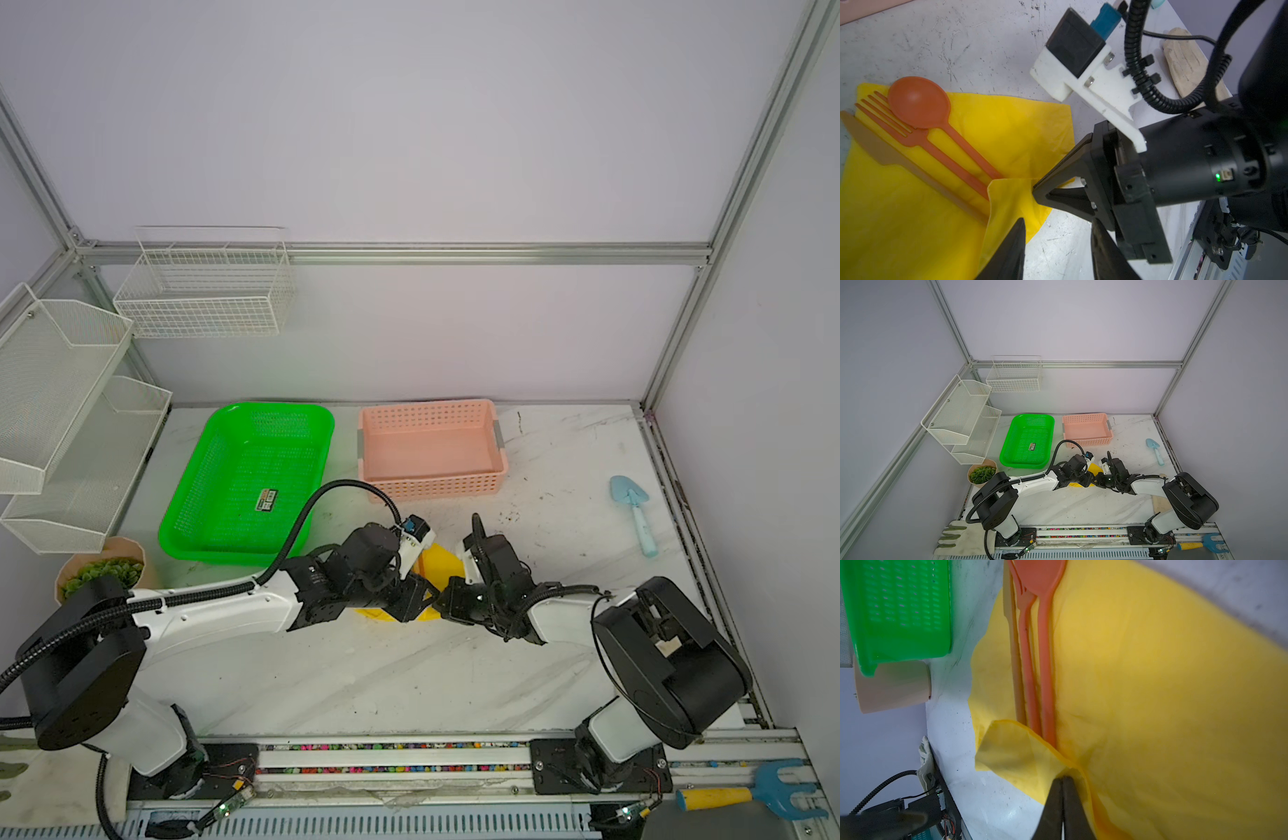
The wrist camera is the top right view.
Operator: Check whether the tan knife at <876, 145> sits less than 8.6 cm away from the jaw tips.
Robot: Nope.
